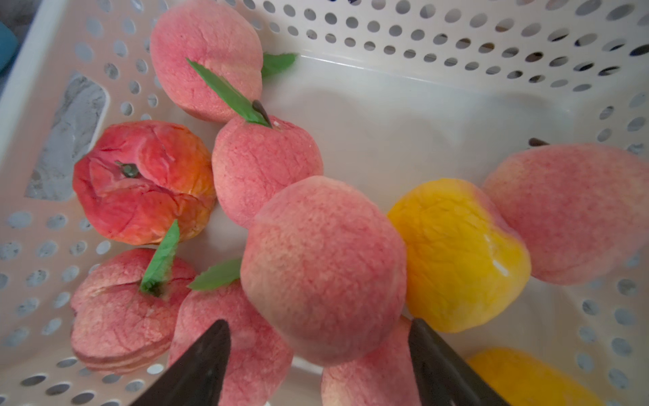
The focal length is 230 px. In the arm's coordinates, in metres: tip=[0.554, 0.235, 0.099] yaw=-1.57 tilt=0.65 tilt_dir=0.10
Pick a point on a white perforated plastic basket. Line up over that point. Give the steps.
White perforated plastic basket: pixel (422, 88)
Spot straight below the gripper: (321, 331)
Offset right in the picture ≈ 0.073 m
Offset up in the picture ≈ 0.146 m
Picture right, in the arm's axes = (cos(yaw), sin(yaw)) = (cos(-1.57), sin(-1.57)) = (0.001, -1.000)
Picture up, in the arm's axes = (-sin(yaw), cos(yaw)) = (1.000, 0.001)
Move = offset right × picture right + offset up × picture up = 0.073 × (0.001, -1.000) + 0.146 × (1.000, 0.001) = (0.146, -0.073) m
New position = tip + move = (0.554, 0.235) + (0.146, -0.073) = (0.700, 0.162) m
Distance to move = √(0.146² + (-0.073)²) = 0.163 m
Lined up already (within 0.02 m)? 0.163 ≥ 0.02, so no
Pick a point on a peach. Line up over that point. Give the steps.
Peach: pixel (131, 205)
Spot straight below the gripper: (321, 331)
Offset right in the picture ≈ -0.098 m
Offset up in the picture ≈ 0.051 m
Picture right, in the arm's axes = (cos(yaw), sin(yaw)) = (cos(-1.57), sin(-1.57)) = (0.001, -1.000)
Picture up, in the arm's axes = (-sin(yaw), cos(yaw)) = (1.000, 0.001)
Move = offset right × picture right + offset up × picture up = -0.098 × (0.001, -1.000) + 0.051 × (1.000, 0.001) = (0.051, 0.098) m
New position = tip + move = (0.554, 0.235) + (0.051, 0.098) = (0.605, 0.333) m
Distance to move = √(0.051² + 0.098²) = 0.110 m
Lined up already (within 0.02 m)? 0.110 ≥ 0.02, so no
